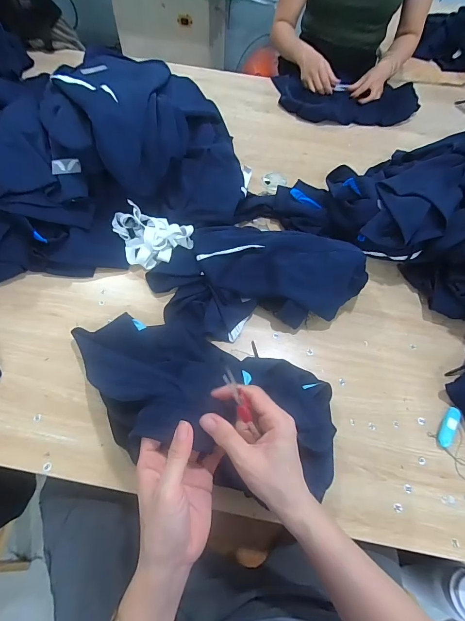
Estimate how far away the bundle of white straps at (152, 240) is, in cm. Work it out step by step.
Edge pixels: (113, 217), (192, 248)
True size across the view ≈ 16.9 cm
Size in pixels = √((192 - 113)² + (248 - 217)²) = 85 px
Focal length ≈ 320 px
Depth = focal length · true size / size in pixels = 320 · 16.9 / 85 = 63.6 cm
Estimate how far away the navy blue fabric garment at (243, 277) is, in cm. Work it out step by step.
Edge pixels: (145, 278), (368, 278)
True size across the view ≈ 41.5 cm
Size in pixels = 368 - 145 = 223 px
Depth = focal length · true size / size in pixels = 320 · 41.5 / 223 = 59.6 cm
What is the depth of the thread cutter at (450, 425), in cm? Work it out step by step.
Edge pixels: (456, 407), (441, 448)
True size across the view ≈ 6.8 cm
Size in pixels = √((456 - 441)² + (448 - 407)²) = 44 px
Depth = focal length · true size / size in pixels = 320 · 6.8 / 44 = 49.5 cm
